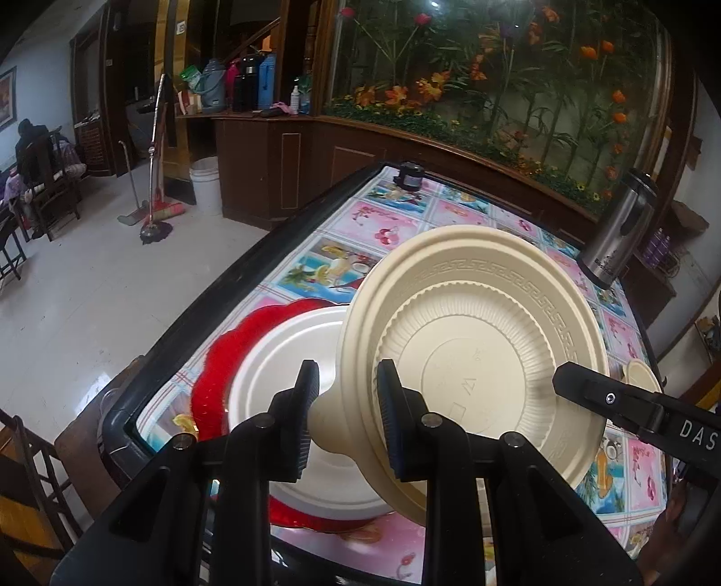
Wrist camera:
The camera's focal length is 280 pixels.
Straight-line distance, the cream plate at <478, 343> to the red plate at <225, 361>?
About 18.9cm
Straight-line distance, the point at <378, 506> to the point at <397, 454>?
About 10.3cm
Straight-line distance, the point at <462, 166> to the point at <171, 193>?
About 213.8cm
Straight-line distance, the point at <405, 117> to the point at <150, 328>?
About 159.5cm
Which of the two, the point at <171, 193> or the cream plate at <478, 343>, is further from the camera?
The point at <171, 193>
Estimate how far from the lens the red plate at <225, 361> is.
About 21.1cm
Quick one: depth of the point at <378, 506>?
About 13.3cm
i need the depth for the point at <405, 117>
About 114.2cm
